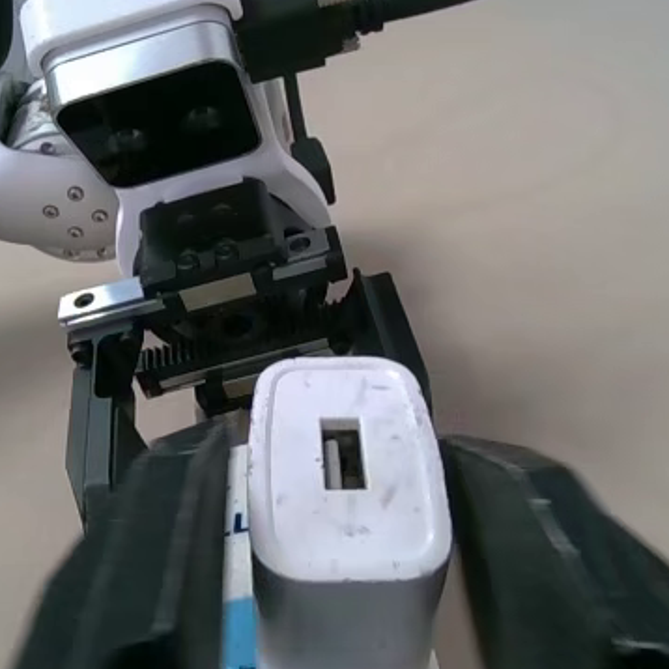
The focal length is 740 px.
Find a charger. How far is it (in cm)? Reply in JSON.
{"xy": [348, 529], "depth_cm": 8.5}
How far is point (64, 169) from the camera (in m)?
0.249
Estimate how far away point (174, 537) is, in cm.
7.3
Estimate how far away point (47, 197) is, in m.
0.254
